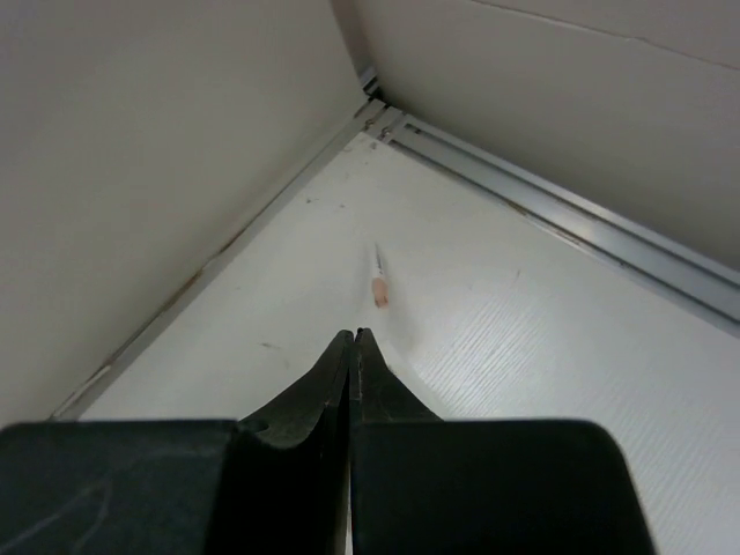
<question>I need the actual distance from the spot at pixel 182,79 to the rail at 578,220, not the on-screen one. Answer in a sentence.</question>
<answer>I'd say 15.7 in.</answer>
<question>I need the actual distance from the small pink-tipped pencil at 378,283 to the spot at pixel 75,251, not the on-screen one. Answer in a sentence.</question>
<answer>I'd say 11.6 in.</answer>
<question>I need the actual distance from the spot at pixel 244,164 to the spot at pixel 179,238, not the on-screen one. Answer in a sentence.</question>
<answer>I'd say 4.4 in.</answer>
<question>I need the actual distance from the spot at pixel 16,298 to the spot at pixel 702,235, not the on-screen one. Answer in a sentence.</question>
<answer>I'd say 24.6 in.</answer>
